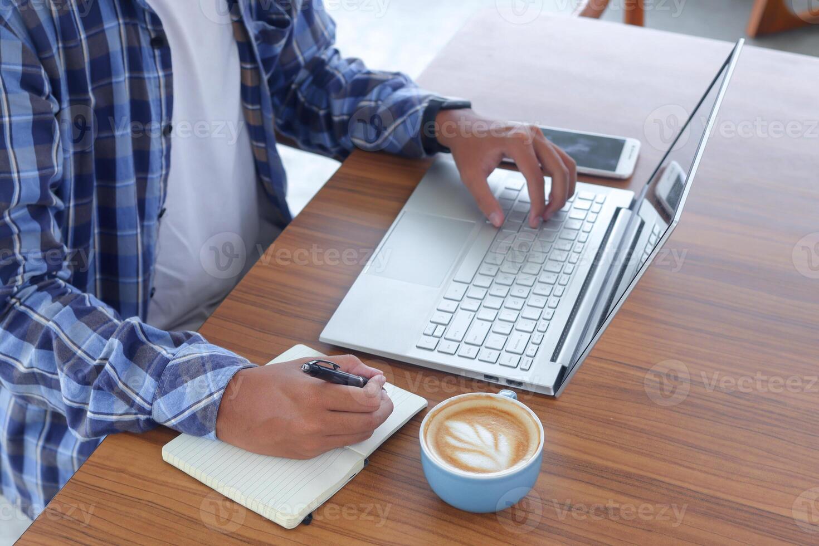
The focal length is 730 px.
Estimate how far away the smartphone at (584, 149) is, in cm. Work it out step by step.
Edges: (541, 132), (640, 145)
True size across the line of sight ~ 14.3 cm
Apparent size = sqrt((640 - 541)**2 + (145 - 132)**2) = 100 px
Distance from the camera = focal length * true size / apparent size = 730 * 14.3 / 100 = 104.4 cm
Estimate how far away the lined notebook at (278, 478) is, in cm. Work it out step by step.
Edges: (162, 458), (427, 402)
True size across the line of sight ~ 23.8 cm
Apparent size = sqrt((427 - 162)**2 + (458 - 402)**2) = 271 px
Distance from the camera = focal length * true size / apparent size = 730 * 23.8 / 271 = 64.1 cm
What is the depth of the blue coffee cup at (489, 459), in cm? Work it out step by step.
Edges: (419, 451), (543, 451)
True size across the line of sight ~ 9.9 cm
Apparent size = 543 - 419 = 124 px
Distance from the camera = focal length * true size / apparent size = 730 * 9.9 / 124 = 58.3 cm
